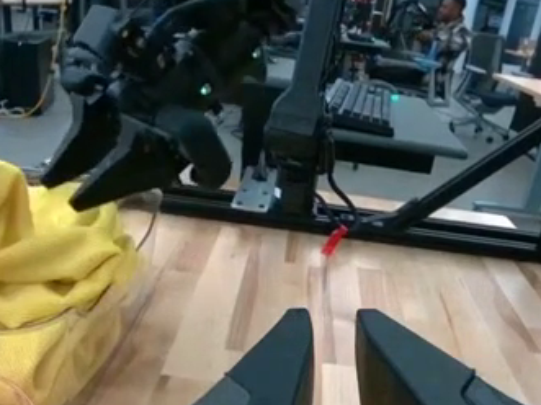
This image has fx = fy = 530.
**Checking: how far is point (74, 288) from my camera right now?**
Approximately 366 mm.

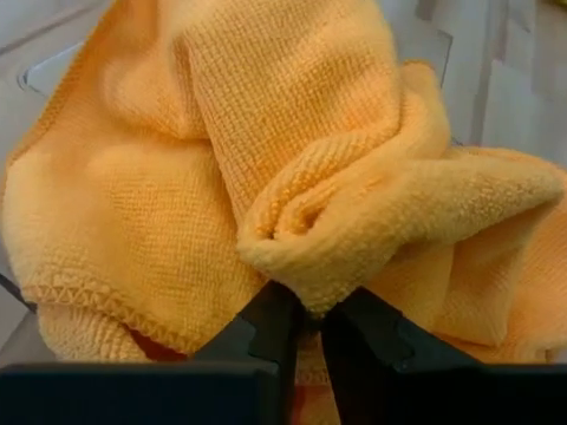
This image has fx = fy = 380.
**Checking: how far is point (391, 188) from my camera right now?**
Approximately 90 mm.

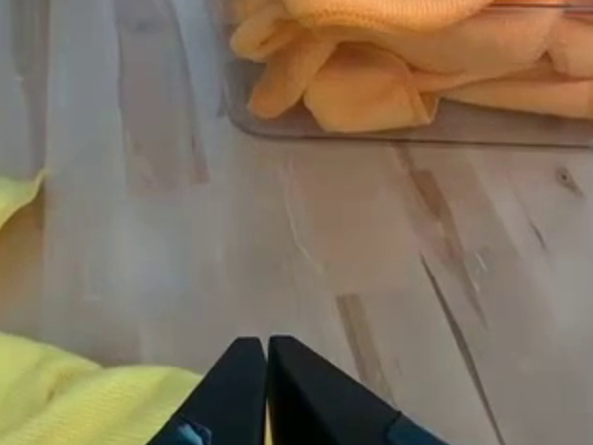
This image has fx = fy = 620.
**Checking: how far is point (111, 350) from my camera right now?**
Approximately 257 mm.

